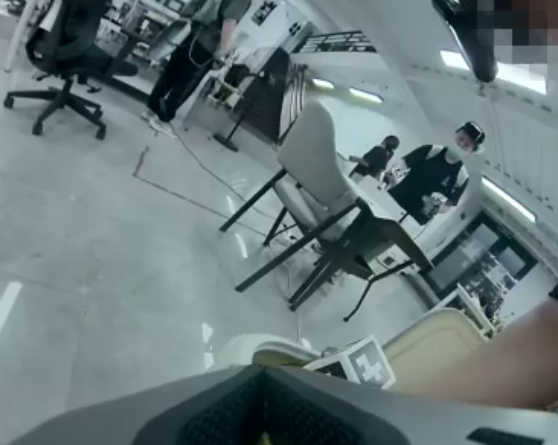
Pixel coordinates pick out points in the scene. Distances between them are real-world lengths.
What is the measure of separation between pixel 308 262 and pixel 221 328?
44.18 inches

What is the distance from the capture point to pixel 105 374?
39.6 cm

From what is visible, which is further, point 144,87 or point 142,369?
point 144,87

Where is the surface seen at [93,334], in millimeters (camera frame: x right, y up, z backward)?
(-486, -285, -448)

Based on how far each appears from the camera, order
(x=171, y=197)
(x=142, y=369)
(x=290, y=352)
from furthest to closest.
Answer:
(x=171, y=197) → (x=142, y=369) → (x=290, y=352)

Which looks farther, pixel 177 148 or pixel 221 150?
pixel 221 150

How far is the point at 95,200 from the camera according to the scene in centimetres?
81.4

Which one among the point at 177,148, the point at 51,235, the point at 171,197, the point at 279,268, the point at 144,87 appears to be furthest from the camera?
the point at 144,87

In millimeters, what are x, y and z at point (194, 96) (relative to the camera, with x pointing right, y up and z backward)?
(-1103, 1726, -2834)

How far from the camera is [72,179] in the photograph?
2.631ft

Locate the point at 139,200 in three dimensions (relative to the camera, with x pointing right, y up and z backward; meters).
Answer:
(-0.680, 0.123, -1.018)

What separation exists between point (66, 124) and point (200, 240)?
1.17 meters

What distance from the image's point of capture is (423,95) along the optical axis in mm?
3636

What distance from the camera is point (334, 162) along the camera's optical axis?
79.7cm

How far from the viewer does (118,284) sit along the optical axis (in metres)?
0.62

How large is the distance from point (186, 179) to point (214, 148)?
125.6cm

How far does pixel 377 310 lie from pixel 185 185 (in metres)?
2.05

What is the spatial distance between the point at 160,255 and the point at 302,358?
0.72 meters

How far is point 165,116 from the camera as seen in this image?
1.95 m

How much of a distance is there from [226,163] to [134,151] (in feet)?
3.88

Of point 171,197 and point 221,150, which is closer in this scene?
point 171,197

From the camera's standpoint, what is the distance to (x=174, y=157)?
5.548 feet

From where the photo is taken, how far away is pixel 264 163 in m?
3.83
